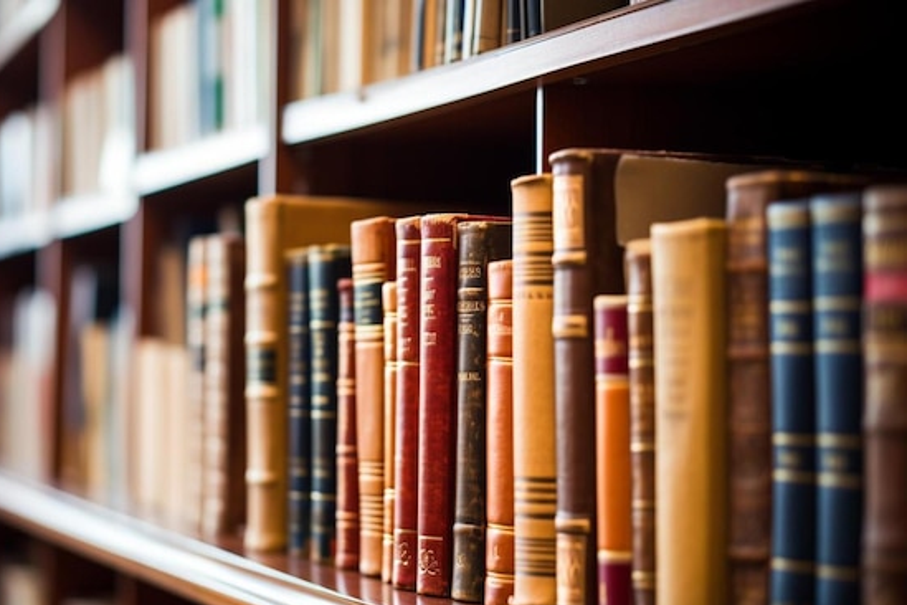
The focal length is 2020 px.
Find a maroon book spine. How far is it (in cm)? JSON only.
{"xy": [407, 404], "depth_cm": 123.9}
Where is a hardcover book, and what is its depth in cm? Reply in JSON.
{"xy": [471, 402], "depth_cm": 118.7}
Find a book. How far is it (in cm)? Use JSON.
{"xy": [840, 428], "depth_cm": 96.8}
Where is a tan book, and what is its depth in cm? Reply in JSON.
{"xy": [534, 399], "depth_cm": 112.8}
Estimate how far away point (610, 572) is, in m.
1.068
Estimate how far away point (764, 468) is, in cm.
101.0
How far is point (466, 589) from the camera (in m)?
1.190
